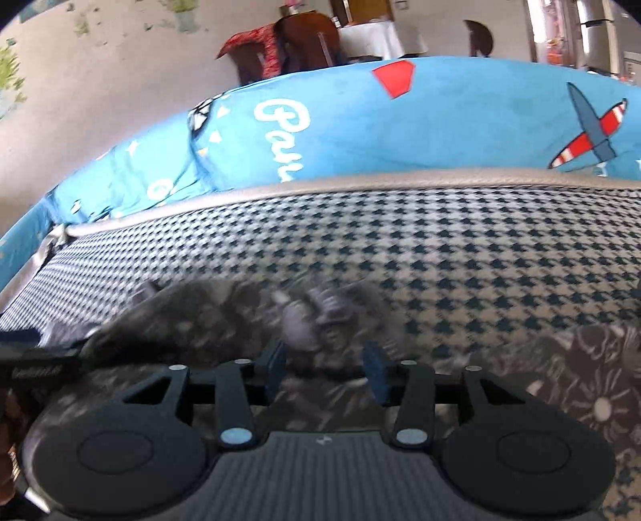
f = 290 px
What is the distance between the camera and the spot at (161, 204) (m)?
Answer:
Roughly 0.532 metres.
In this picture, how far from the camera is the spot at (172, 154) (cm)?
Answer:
Approximately 47.5 centimetres.
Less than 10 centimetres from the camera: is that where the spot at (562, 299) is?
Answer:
No.
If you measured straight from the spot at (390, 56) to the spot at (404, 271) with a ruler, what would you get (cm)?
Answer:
My estimate is 173.7 centimetres.
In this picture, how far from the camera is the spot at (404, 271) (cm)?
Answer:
Approximately 26.4 centimetres.
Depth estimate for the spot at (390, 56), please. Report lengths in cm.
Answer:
Looks like 137.0 centimetres.
